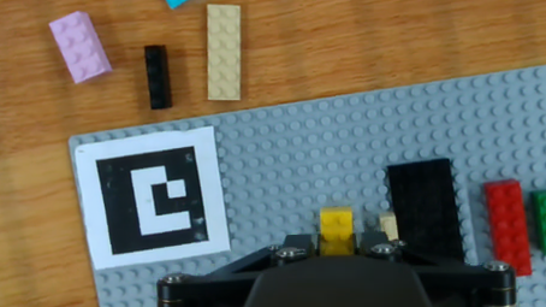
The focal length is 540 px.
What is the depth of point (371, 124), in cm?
28.2
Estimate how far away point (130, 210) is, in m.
0.284
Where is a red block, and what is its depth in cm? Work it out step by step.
Position in the image: (502, 192)
Endpoints: (491, 231), (526, 226)
Size in the image = sqrt((526 - 491)**2 + (231 - 226)**2) = 35 px
Real size ~ 1.8 cm
Depth = focal length * real size / size in the image = 540 * 1.8 / 35 = 27.8 cm
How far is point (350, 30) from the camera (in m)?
0.279
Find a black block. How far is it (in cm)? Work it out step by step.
Position in the image: (422, 190)
Endpoints: (395, 218), (457, 208)
Size in the image = sqrt((457 - 395)**2 + (218 - 208)**2) = 63 px
Real size ~ 3.2 cm
Depth = focal length * real size / size in the image = 540 * 3.2 / 63 = 27.4 cm
